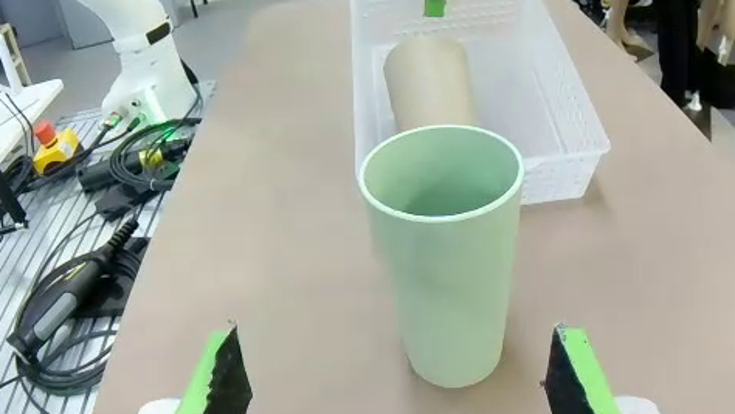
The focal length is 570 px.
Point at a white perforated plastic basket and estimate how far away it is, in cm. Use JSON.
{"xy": [534, 100], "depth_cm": 62.7}
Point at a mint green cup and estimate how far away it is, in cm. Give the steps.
Pixel: (441, 185)
Endpoints: (376, 248), (512, 262)
Size in pixels = √((512 - 376)² + (262 - 248)²) = 137 px
Physical size ≈ 7.4 cm
Distance from the camera = focal length · physical size / size in pixels = 570 · 7.4 / 137 = 30.8 cm
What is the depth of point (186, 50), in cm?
332.2
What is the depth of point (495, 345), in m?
0.35
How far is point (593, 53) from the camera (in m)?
0.74
